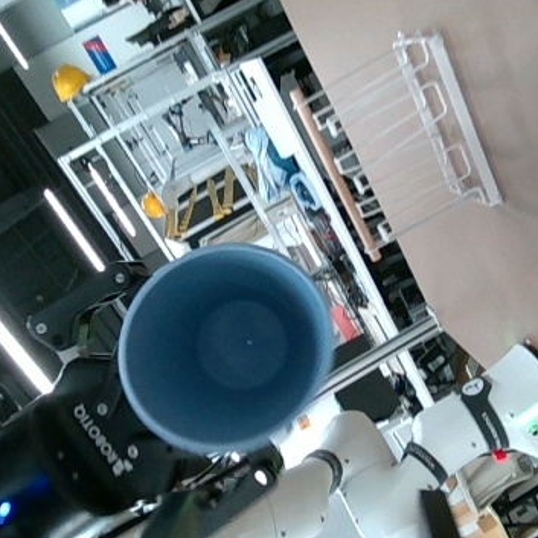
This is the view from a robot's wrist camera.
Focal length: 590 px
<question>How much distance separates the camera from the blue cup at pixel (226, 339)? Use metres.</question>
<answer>0.229 m</answer>
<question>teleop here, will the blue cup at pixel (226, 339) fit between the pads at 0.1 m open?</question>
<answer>Yep</answer>
